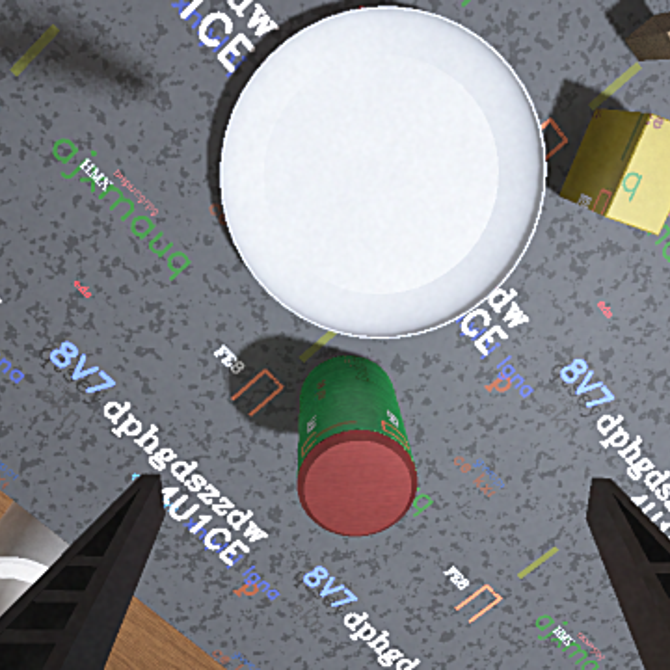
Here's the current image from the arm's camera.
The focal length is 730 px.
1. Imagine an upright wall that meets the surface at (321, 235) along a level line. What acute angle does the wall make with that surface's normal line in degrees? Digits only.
0
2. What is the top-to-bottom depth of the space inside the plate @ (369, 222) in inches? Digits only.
0.8
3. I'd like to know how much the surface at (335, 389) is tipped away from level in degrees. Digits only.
90
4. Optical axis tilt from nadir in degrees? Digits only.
19
